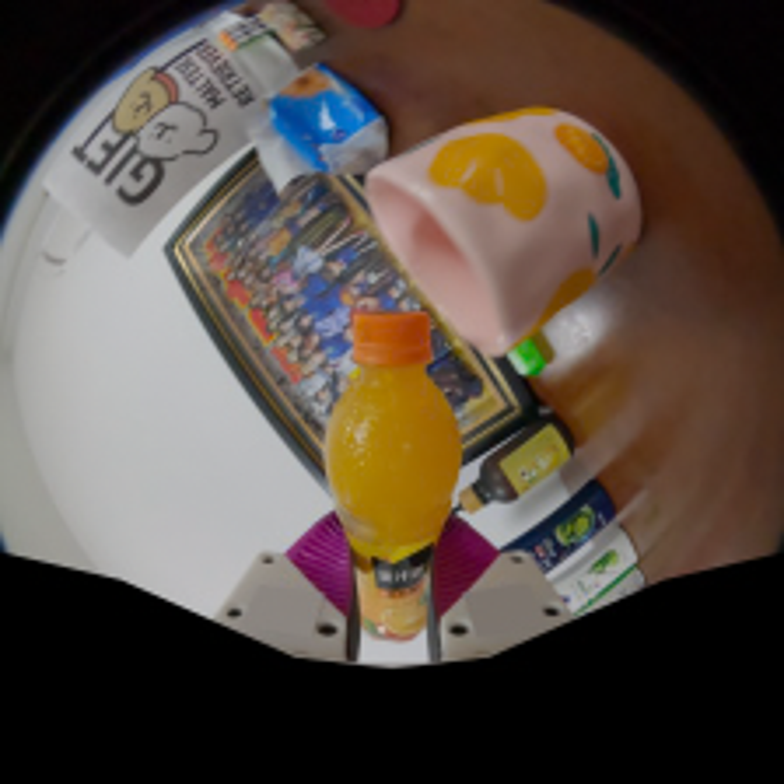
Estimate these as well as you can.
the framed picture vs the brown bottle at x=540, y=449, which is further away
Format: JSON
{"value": "framed picture"}
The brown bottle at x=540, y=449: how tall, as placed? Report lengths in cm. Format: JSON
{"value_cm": 16.3}
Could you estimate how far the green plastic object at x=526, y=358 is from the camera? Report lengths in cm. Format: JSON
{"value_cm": 30.9}
